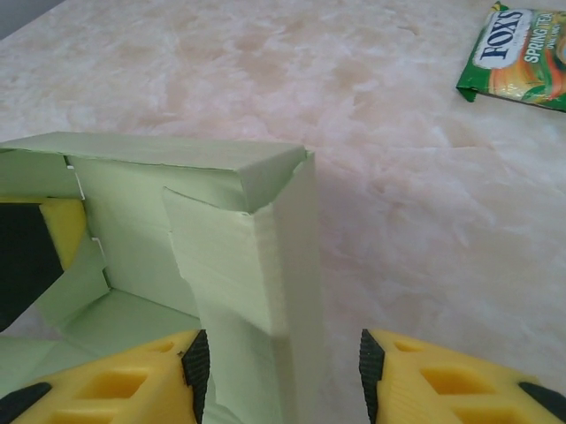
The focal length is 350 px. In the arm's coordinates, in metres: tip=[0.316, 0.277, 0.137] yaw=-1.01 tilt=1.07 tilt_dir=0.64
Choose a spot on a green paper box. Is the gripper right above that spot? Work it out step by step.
Green paper box: at (244, 251)
Where the gripper would land: (315, 404)
Error right in the picture ≈ -0.008 m
Error up in the picture ≈ 0.019 m
Picture right, in the arm's axes = (cos(yaw), sin(yaw)) = (cos(-1.01), sin(-1.01)) = (0.532, -0.847)
Picture up, in the arm's axes = (-sin(yaw), cos(yaw)) = (0.847, 0.532)
Move = error right × picture right + error up × picture up = -0.008 × (0.532, -0.847) + 0.019 × (0.847, 0.532) = (0.012, 0.017) m
Goal = tip + move = (0.316, 0.277) + (0.012, 0.017) = (0.328, 0.294) m
Distance to move = √(0.012² + 0.017²) = 0.021 m
Lined up (within 0.02 m)? 0.021 ≥ 0.02, so no
